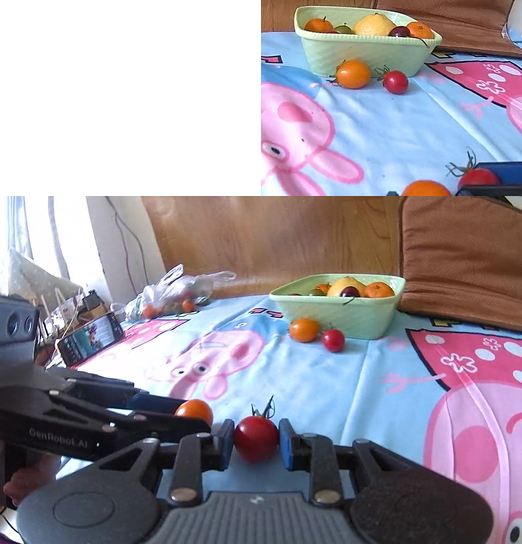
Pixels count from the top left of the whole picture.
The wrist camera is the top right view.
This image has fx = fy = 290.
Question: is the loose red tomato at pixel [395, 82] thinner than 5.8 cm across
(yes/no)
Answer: Yes

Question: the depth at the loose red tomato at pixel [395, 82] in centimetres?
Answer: 28.7 cm

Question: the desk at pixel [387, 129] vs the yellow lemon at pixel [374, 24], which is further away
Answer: The yellow lemon

